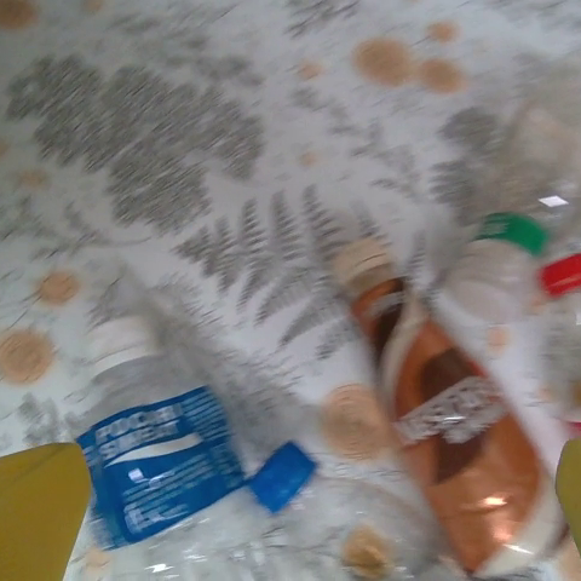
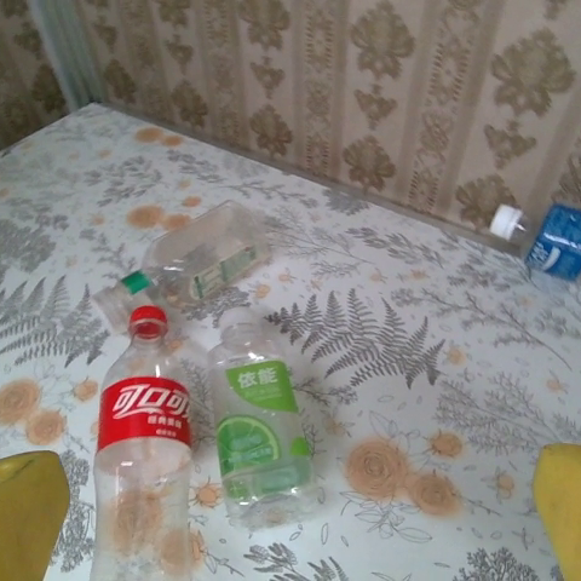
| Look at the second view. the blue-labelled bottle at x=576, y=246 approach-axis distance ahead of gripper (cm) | 31.6 |
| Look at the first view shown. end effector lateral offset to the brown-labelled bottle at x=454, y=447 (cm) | right 5.8 |
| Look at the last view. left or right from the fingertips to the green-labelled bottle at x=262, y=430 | left |
